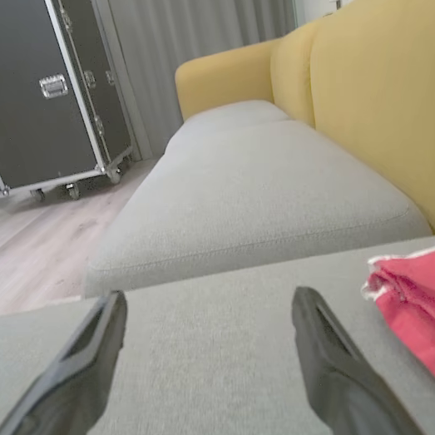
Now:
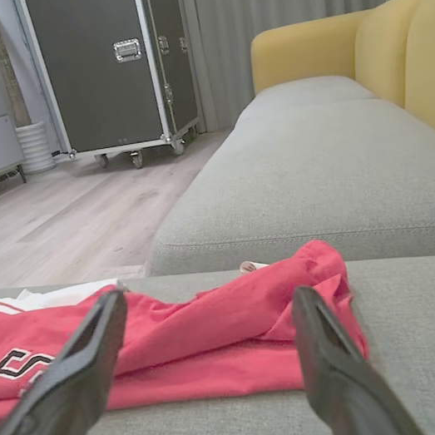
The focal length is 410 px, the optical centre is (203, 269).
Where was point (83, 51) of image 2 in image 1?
[9, 89]
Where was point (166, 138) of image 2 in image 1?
[101, 168]
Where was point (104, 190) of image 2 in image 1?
[42, 224]
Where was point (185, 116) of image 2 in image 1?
[117, 145]
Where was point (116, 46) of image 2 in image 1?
[42, 83]
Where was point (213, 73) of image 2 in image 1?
[142, 103]
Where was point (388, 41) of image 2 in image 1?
[295, 67]
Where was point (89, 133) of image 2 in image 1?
[24, 169]
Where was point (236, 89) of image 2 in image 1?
[166, 117]
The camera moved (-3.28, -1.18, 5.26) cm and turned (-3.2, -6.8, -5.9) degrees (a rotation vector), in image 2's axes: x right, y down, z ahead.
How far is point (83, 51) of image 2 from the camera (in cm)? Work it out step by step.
In image 1: (9, 89)
Lens distortion: small
Without the rotation = (9, 89) rotated by (3.2, 6.8, 5.9) degrees = (81, 53)
Parallax in x = 81 - 83 = -2 px, too small to triangulate
Depth by eye ≈ 238.6 cm
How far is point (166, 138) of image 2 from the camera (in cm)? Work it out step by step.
In image 1: (101, 168)
Lens distortion: small
Without the rotation = (101, 168) rotated by (3.2, 6.8, 5.9) degrees = (162, 138)
Parallax in x = 162 - 166 = -4 px, too small to triangulate
Depth by eye ≈ 254.4 cm
